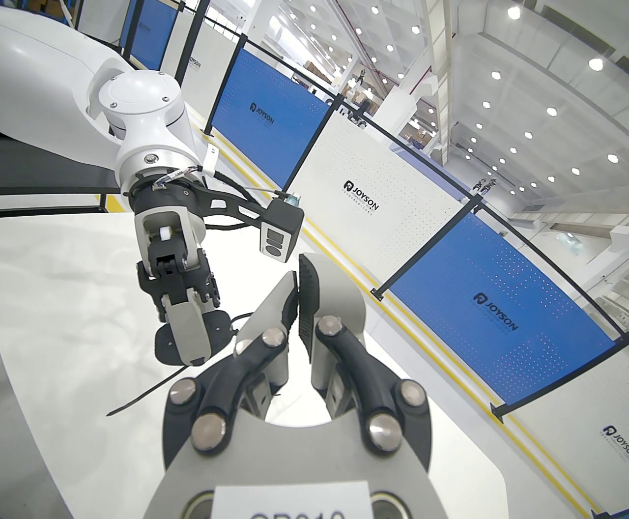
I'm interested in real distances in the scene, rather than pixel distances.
Pixel [236, 203] and pixel [167, 245] sit about 0.1 m from each other.
Between pixel [512, 491] and pixel [534, 40], the lens is nearest to pixel [512, 491].
Between pixel [534, 40] and pixel [494, 83], the distance is 0.9 m.
Straight-line distance, pixel [48, 270] to pixel [245, 14]: 4.2 m.
